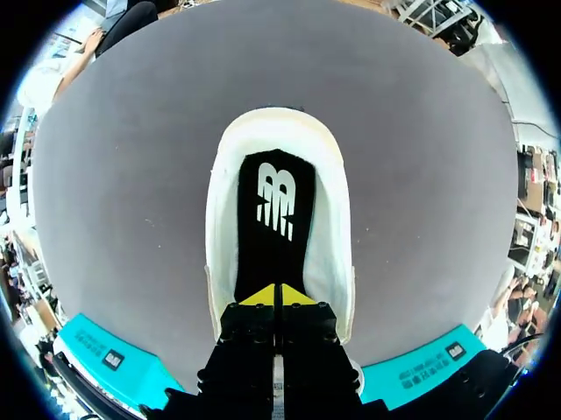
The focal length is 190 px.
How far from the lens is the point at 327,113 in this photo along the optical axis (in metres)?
0.166

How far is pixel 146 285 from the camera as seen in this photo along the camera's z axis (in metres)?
0.205

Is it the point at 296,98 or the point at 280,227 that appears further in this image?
the point at 296,98

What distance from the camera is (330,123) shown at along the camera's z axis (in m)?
0.168

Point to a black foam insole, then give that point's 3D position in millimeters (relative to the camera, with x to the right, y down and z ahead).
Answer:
(273, 254), at (-4, 31, 140)

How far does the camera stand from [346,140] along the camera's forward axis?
0.561ft

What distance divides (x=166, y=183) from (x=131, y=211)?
71 mm

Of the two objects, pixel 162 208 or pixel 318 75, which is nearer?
pixel 318 75

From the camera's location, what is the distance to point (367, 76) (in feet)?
0.506

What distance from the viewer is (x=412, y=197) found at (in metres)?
0.182

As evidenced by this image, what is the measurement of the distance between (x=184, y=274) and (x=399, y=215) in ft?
0.882

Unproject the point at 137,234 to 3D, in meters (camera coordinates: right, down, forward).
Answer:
(-0.186, 0.027, 0.190)

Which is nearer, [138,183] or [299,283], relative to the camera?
[299,283]

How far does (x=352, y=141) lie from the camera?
171 millimetres

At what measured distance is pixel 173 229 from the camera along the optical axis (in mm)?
189

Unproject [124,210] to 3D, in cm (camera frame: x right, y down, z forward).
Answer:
(-20.5, -0.5, 18.4)

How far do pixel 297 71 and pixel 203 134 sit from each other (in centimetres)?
12.2

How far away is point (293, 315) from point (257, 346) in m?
0.024
